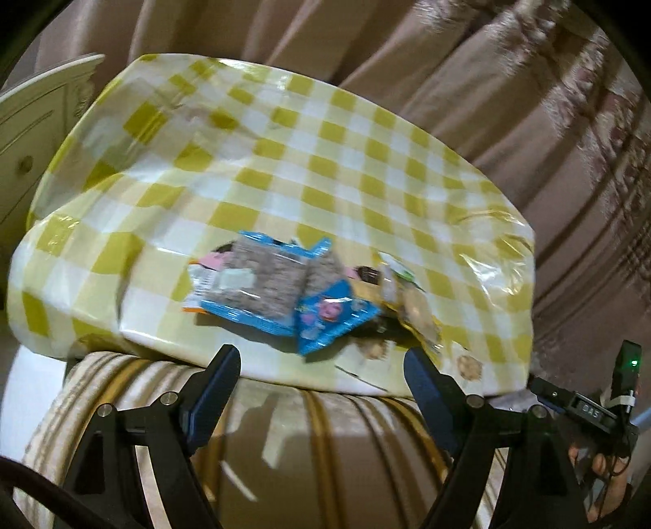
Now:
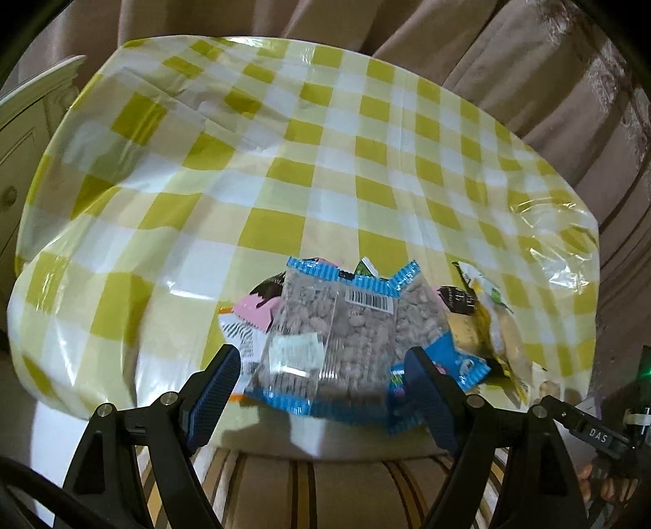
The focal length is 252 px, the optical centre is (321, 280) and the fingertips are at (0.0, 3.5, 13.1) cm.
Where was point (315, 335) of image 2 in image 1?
[249, 270]
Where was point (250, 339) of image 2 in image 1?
[207, 276]
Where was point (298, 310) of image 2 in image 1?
[241, 255]
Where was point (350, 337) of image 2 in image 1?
[272, 274]
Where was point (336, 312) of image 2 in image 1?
[266, 259]
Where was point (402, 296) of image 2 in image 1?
[316, 259]
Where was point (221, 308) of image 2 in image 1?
[191, 261]
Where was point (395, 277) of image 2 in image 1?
[314, 248]
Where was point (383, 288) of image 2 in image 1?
[303, 253]
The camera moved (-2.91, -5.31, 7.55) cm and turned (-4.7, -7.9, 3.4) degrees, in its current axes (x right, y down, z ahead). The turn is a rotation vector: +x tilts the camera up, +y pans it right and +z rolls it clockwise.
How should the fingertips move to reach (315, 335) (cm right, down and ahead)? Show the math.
Same point in image 1: (249, 270)
Lens distortion: small
Without the rotation = (249, 270) rotated by (4.7, 7.9, -3.4) degrees = (284, 253)
Parallax in y = 253 - 335 = -82 px
Pixels from centre = 253 - 280 = -27 px
Depth = (focal length × move down - pixels from centre × move ahead) / parallax = (252 × (-5.31) - (-27) × 7.55) / (-82) = (-1338.12 - (-203.85)) / (-82) = -1134.27 / (-82) = 13.8 cm
Right of the camera = (x - centre x) × depth / focal length = (315 - 321) × 13.8 / 252 = -0.3 cm
Down from the camera = (y - centre y) × depth / focal length = (335 - 280) × 13.8 / 252 = 3.0 cm
From the fingertips = (right, down, depth) - fingertips = (-0.3, 3.0, 13.8) - (0.0, 3.5, 13.1) = (-0.3, -0.5, 0.7) cm
Between the fingers? maybe
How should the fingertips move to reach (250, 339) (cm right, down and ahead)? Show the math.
Same point in image 1: (207, 276)
Lens distortion: small
Without the rotation = (207, 276) rotated by (4.7, 7.9, -3.4) degrees = (246, 261)
Parallax in y = 261 - 339 = -78 px
Pixels from centre = 261 - 280 = -19 px
Depth = (focal length × move down - pixels from centre × move ahead) / parallax = (252 × (-5.31) - (-19) × 7.55) / (-78) = (-1338.12 - (-143.45)) / (-78) = -1194.67 / (-78) = 15.3 cm
Right of the camera ≈ -4.5 cm
Down from the camera ≈ 3.8 cm
From the fingertips = (right, down, depth) - fingertips = (-4.5, 3.8, 15.3) - (0.0, 3.5, 13.1) = (-4.5, 0.3, 2.2) cm
Between the fingers? no
